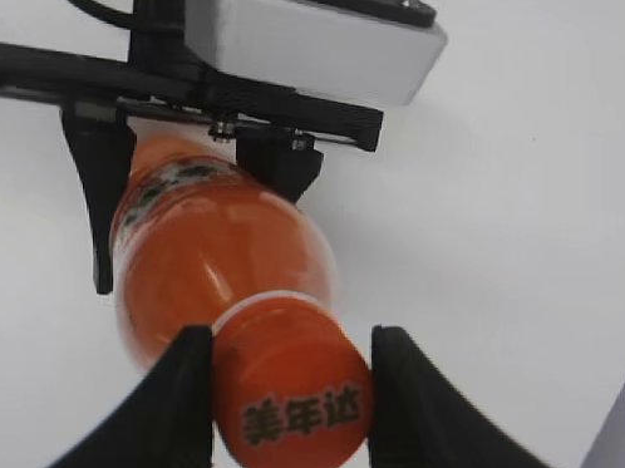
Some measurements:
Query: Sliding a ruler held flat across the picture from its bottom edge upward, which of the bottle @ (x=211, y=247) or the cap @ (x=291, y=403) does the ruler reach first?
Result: the cap
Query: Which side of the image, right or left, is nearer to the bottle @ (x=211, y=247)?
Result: left
